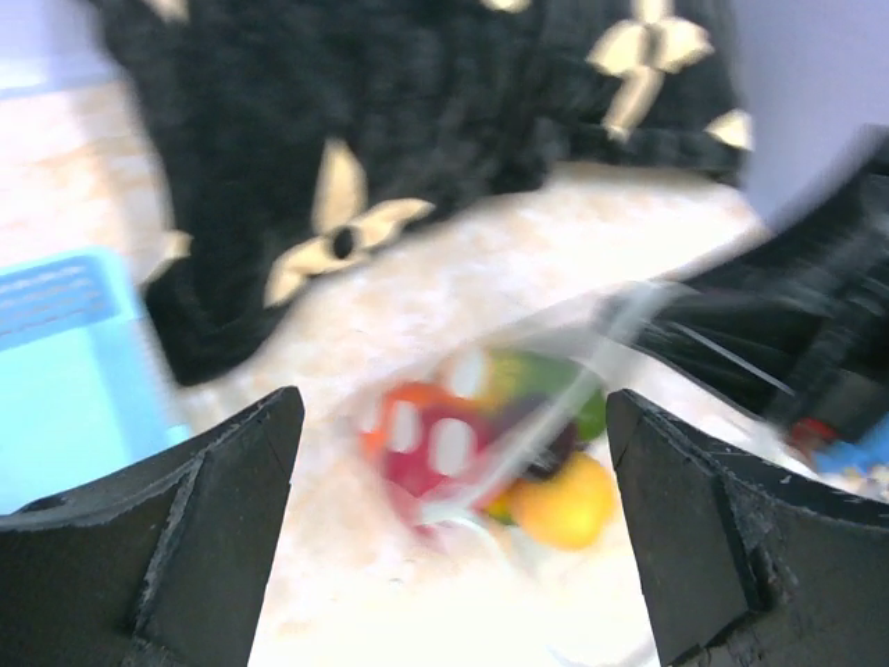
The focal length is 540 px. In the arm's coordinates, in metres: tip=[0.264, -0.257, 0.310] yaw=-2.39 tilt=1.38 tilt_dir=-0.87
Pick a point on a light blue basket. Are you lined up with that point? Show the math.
Light blue basket: at (88, 410)
Going straight down, the gripper lands at: (364, 547)
Gap right in the image ≈ -0.209 m
Gap up in the image ≈ 0.084 m
Image right, in the arm's axes = (cos(yaw), sin(yaw)) = (cos(-2.39), sin(-2.39)) = (-0.731, -0.683)
Image up, in the arm's axes = (-sin(yaw), cos(yaw)) = (0.683, -0.731)
Move = gap right × image right + gap up × image up = -0.209 × (-0.731, -0.683) + 0.084 × (0.683, -0.731) = (0.210, 0.081) m
New position = tip + move = (0.264, -0.257) + (0.210, 0.081) = (0.474, -0.176) m
Distance to move = √(0.210² + 0.081²) = 0.225 m
Lined up (within 0.02 m)? 0.225 ≥ 0.02, so no
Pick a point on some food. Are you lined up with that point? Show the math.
Food: at (566, 510)
Going straight down, the gripper lands at: (364, 547)
Gap right in the image ≈ 0.103 m
Gap up in the image ≈ 0.006 m
Image right, in the arm's axes = (cos(yaw), sin(yaw)) = (cos(-2.39), sin(-2.39)) = (-0.731, -0.683)
Image up, in the arm's axes = (-sin(yaw), cos(yaw)) = (0.683, -0.731)
Move = gap right × image right + gap up × image up = 0.103 × (-0.731, -0.683) + 0.006 × (0.683, -0.731) = (-0.071, -0.075) m
New position = tip + move = (0.264, -0.257) + (-0.071, -0.075) = (0.193, -0.332) m
Distance to move = √((-0.071)² + (-0.075)²) = 0.103 m
Lined up (within 0.02 m)? 0.103 ≥ 0.02, so no
